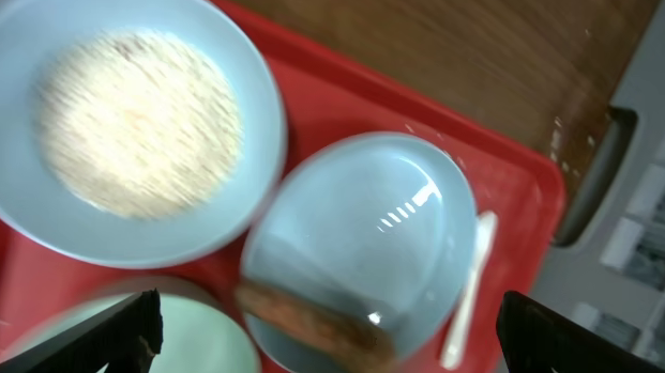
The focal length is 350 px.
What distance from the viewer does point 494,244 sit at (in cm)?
32.0

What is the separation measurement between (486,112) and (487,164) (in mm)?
43

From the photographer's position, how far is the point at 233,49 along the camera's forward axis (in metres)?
0.163

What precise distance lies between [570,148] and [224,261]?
33.3 centimetres

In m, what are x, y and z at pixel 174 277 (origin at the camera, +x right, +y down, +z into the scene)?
(-0.094, 0.054, 0.206)

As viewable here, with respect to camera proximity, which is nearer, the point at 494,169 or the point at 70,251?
the point at 70,251

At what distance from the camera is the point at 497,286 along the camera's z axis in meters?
0.338

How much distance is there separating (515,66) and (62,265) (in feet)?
1.116

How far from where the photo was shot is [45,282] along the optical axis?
0.182 meters

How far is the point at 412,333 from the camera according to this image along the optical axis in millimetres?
281

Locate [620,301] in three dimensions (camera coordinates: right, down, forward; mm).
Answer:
(244, 98, 292)

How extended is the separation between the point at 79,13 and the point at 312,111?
0.122 meters

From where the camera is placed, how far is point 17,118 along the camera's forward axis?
14.7 cm

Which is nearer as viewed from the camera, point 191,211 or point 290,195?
point 191,211

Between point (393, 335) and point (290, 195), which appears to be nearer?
point (290, 195)

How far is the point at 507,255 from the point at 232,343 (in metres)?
0.258

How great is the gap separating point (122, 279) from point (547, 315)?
0.206 m

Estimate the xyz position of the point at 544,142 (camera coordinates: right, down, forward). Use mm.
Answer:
(196, -40, 319)

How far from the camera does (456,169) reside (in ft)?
0.873

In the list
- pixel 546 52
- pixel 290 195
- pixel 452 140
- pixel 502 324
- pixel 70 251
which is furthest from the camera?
pixel 546 52

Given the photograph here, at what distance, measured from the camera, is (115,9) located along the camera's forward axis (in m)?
0.148

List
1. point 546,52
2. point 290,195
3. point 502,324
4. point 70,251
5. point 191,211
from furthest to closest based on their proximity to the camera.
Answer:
point 546,52, point 290,195, point 191,211, point 70,251, point 502,324

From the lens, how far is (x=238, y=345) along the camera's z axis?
22.0cm
